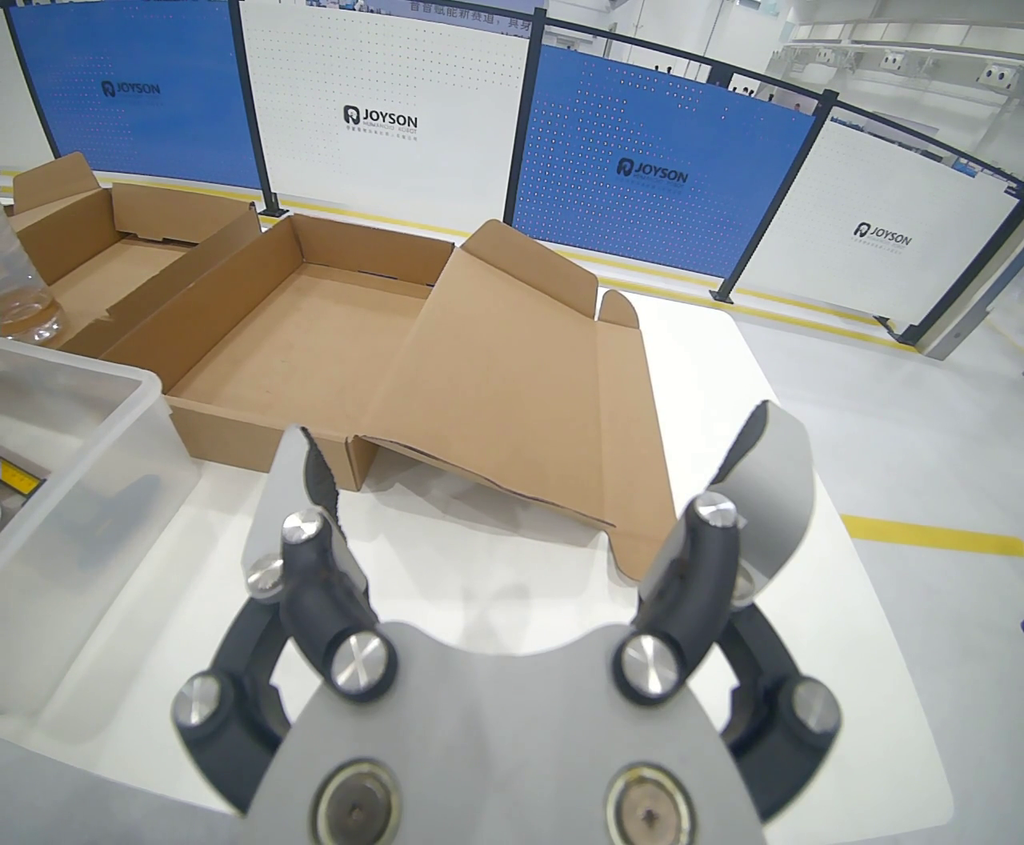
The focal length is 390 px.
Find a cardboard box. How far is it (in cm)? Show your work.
Pixel: (492, 377)
Opposite edges: (180, 293), (657, 425)
Size in pixels = √((657 − 180)² + (425 − 293)²) = 495 px
Actual size ≈ 48.1 cm
Depth = focal length × actual size / size in pixels = 390 × 48.1 / 495 = 37.9 cm
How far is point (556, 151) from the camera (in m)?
2.06
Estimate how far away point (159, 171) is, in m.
2.28
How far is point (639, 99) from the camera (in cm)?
185.4
